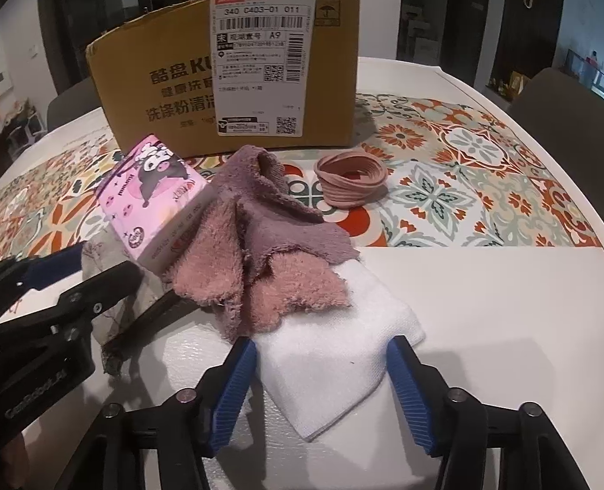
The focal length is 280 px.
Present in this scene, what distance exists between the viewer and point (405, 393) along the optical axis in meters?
0.08

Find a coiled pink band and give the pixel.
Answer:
(350, 178)

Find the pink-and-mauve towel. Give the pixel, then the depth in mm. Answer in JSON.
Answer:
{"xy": [268, 252], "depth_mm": 132}

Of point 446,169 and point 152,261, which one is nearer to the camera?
point 152,261

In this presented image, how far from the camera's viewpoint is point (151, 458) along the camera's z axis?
0.09 m

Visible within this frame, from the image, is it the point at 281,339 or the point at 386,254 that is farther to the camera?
the point at 386,254

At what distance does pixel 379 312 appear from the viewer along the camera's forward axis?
0.403ft

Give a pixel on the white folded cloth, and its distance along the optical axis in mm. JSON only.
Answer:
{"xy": [339, 363], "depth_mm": 111}

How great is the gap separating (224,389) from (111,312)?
3.68 inches

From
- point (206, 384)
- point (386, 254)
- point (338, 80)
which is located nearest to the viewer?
point (206, 384)

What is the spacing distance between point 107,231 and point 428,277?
7.67 inches

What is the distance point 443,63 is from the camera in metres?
2.44

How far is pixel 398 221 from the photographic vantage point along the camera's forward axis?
17.1cm

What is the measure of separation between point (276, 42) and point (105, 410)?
0.22 meters

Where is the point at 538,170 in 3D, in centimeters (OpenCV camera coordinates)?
(26.7, -9.4, 22.0)

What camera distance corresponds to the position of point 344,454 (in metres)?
0.09

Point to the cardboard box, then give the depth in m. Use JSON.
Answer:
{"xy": [227, 73], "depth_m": 0.175}

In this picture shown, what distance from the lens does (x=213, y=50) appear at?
15.9cm

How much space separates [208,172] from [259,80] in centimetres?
8.9

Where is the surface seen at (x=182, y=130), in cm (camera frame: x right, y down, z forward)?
(-10.7, -10.3, 21.4)

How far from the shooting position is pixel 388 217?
0.569 ft
